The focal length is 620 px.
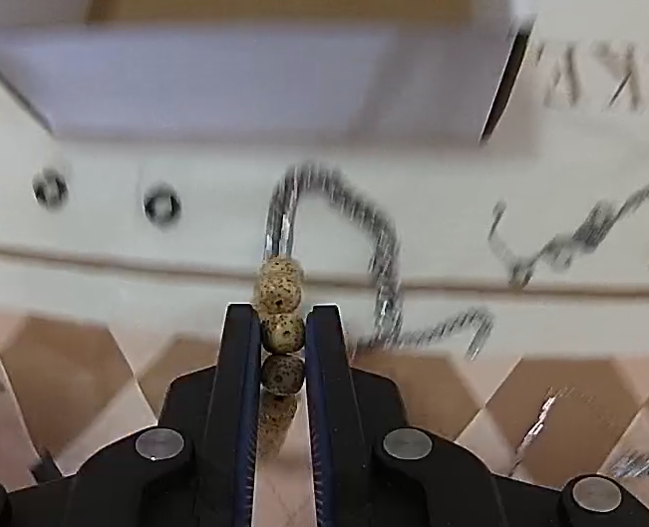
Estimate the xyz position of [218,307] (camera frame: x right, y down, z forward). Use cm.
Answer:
(-3.7, 1.6, 21.5)

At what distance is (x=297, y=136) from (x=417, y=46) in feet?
0.241

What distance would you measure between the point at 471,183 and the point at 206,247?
99 mm

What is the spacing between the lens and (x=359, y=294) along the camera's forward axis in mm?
213

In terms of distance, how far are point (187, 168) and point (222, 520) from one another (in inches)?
6.91

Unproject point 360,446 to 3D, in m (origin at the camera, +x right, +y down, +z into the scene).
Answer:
(0.005, 0.025, 0.083)

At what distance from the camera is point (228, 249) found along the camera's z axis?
0.220 meters

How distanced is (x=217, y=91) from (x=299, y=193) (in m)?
0.048

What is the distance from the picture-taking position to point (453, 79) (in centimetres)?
18.3

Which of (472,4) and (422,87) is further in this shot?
(472,4)

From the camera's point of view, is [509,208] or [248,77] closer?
[248,77]

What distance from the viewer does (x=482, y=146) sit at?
0.222 meters

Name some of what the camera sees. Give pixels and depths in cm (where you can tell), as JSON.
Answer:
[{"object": "tabletop", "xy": [585, 416], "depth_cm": 19.8}, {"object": "bead bracelet", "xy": [283, 287]}, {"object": "open cardboard box", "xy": [246, 78], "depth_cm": 18.8}, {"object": "silver chain", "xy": [387, 266]}]

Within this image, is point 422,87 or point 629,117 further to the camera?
point 629,117

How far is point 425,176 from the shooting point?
0.724 feet

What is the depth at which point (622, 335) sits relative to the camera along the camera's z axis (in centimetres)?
20.3

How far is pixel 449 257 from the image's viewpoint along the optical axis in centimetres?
21.4

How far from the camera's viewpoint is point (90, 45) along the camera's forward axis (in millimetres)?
171
